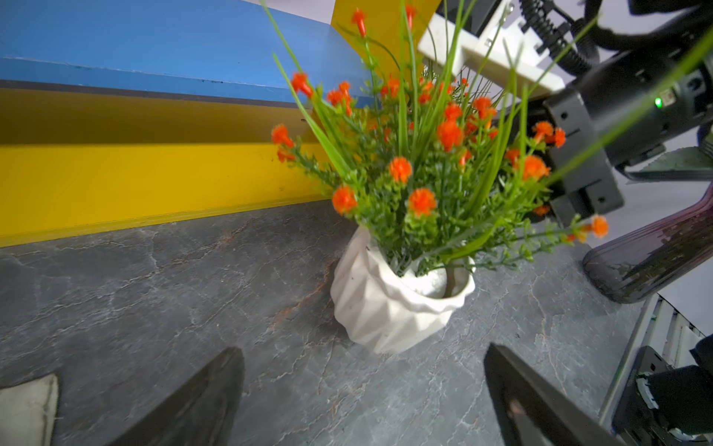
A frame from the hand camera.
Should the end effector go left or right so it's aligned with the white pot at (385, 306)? Right
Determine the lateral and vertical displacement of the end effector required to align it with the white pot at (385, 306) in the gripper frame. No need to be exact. Right by 2 cm / down by 3 cm
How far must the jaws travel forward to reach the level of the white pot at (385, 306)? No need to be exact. 6 cm
